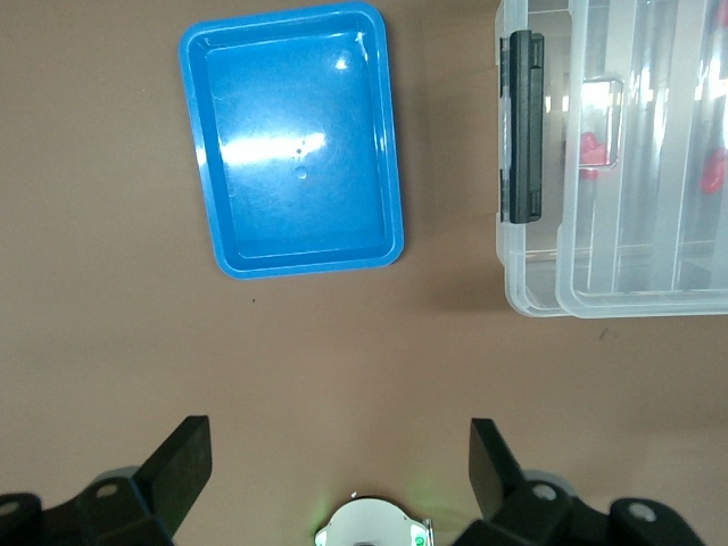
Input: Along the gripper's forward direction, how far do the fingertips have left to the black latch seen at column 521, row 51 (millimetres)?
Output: Around 267 millimeters.
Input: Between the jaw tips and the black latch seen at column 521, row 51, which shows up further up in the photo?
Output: The black latch seen at column 521, row 51.
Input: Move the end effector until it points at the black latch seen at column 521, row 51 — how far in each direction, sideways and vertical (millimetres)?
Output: 153 millimeters right, 251 millimeters up.
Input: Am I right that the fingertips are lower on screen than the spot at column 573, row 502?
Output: No.
